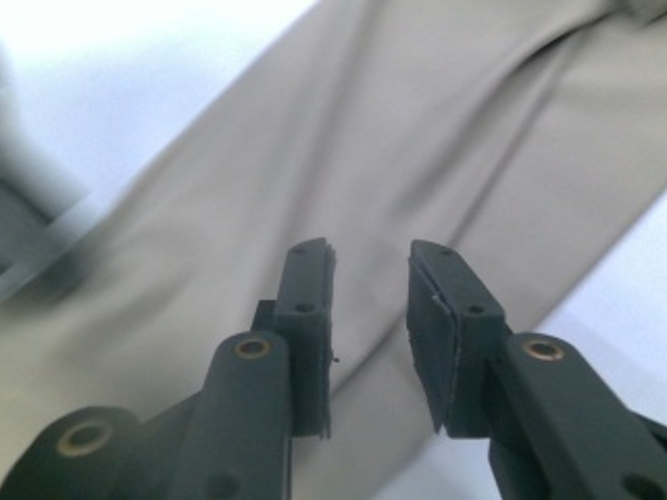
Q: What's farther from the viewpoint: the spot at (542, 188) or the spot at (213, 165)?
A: spot at (213, 165)
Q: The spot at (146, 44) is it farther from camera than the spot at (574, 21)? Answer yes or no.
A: yes
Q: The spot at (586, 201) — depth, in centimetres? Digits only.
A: 14.5
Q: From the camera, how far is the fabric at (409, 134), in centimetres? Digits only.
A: 16.4
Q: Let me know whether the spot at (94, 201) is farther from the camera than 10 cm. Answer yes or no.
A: yes
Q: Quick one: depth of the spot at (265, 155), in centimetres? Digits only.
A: 17.4
